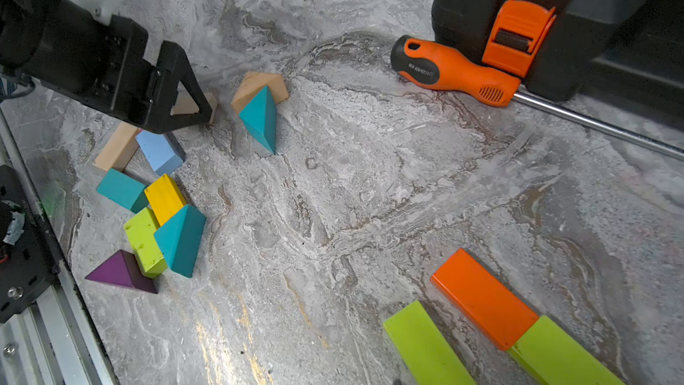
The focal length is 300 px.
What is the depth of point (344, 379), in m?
0.213
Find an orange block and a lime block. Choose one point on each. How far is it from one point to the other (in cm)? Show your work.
Orange block: pixel (484, 298), depth: about 19.6 cm
Lime block: pixel (575, 375), depth: about 17.1 cm
Gap across the image: about 5.3 cm
Depth gap = 19.6 - 17.1 = 2.5 cm
Straight-line distance = sqrt(gap across the image^2 + depth gap^2) = sqrt(5.3^2 + 2.5^2) = 5.9 cm
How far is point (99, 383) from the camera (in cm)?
25.7
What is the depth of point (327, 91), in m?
0.307
